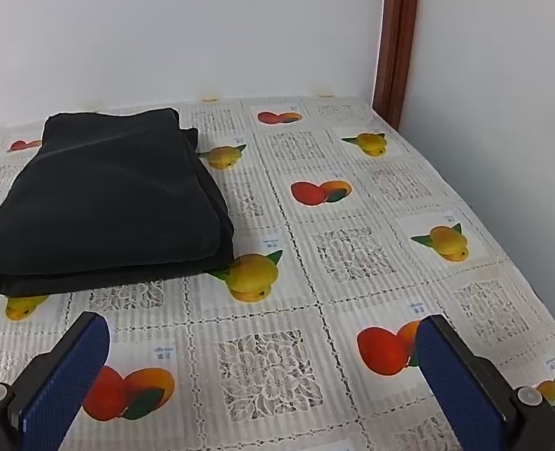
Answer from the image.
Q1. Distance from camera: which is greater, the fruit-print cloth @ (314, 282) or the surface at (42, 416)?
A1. fruit-print cloth @ (314, 282)

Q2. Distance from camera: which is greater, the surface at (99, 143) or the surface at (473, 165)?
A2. surface at (473, 165)

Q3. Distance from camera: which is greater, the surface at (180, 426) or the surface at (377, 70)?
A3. surface at (377, 70)

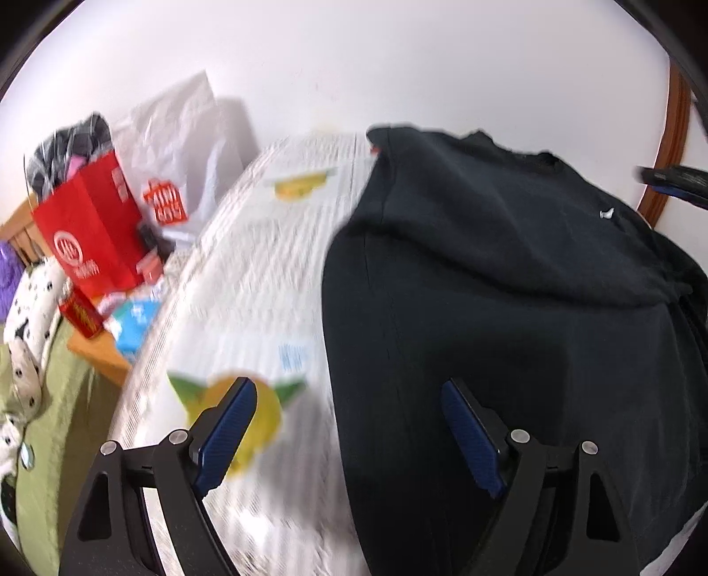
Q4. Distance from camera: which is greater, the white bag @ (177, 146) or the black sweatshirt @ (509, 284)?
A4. white bag

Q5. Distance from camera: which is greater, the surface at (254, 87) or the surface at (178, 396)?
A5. surface at (254, 87)

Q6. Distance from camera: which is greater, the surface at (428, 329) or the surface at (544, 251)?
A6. surface at (544, 251)

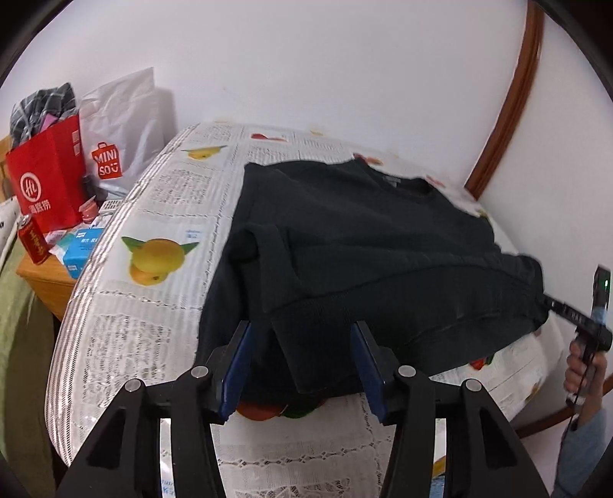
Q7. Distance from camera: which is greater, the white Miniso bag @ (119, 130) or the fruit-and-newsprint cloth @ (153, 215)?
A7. white Miniso bag

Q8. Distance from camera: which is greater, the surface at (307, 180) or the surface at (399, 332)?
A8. surface at (307, 180)

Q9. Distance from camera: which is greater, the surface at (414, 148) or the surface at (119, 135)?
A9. surface at (414, 148)

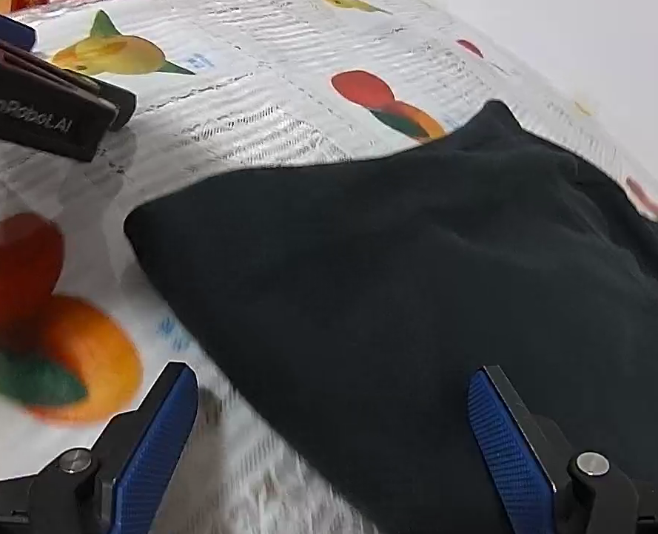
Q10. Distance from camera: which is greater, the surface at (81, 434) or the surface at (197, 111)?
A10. surface at (197, 111)

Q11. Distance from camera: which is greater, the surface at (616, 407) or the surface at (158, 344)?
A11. surface at (616, 407)

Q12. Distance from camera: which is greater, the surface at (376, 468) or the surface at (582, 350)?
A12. surface at (582, 350)

